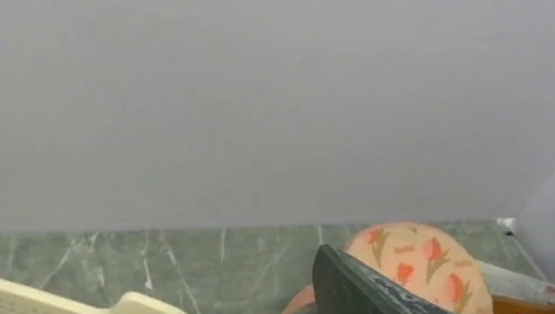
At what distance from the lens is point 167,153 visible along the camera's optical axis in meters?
0.746

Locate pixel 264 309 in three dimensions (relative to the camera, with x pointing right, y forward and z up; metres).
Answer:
(-0.018, 0.775, -0.191)

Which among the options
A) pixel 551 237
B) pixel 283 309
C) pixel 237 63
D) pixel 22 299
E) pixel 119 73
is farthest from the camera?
pixel 551 237

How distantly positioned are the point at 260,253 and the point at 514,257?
0.427 metres

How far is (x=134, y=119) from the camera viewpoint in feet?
2.282

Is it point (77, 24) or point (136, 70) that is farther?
point (136, 70)

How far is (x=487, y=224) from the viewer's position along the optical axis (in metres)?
1.066

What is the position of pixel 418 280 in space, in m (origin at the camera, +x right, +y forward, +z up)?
(0.142, 0.661, -0.128)

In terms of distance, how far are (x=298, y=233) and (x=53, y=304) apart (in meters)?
0.460

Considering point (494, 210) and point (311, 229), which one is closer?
point (311, 229)

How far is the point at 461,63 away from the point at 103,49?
0.448 metres

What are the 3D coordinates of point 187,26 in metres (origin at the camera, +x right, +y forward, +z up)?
(-0.095, 0.639, 0.135)

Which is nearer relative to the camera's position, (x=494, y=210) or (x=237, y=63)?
(x=237, y=63)

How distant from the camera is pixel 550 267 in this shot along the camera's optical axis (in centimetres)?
105.3

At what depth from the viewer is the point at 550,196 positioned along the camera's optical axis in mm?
1057

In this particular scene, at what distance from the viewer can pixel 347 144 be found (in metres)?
0.846

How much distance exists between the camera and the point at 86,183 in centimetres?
73.4

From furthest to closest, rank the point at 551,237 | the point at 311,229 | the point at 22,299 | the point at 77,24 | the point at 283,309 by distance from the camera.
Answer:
the point at 551,237 → the point at 311,229 → the point at 283,309 → the point at 77,24 → the point at 22,299

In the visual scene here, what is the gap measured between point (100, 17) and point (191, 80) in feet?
0.430

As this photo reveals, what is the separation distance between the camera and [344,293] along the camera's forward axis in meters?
0.124

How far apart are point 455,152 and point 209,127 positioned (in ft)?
1.271

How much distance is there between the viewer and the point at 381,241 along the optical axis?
0.668 metres

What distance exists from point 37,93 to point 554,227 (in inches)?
32.41
